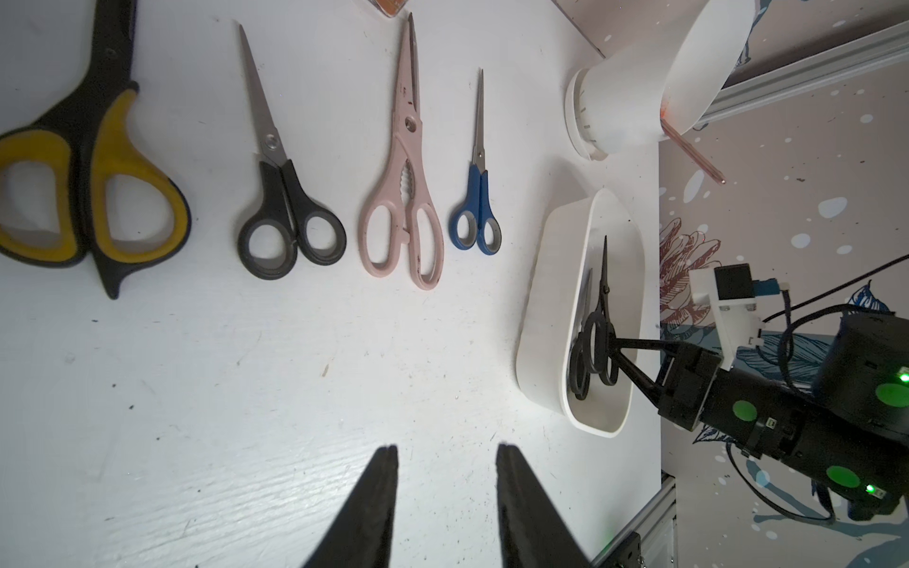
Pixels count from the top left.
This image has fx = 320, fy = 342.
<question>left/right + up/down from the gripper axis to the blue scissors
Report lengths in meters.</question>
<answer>Right by 0.025 metres / up by 0.005 metres</answer>
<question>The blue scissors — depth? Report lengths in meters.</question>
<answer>Around 0.301 metres</answer>
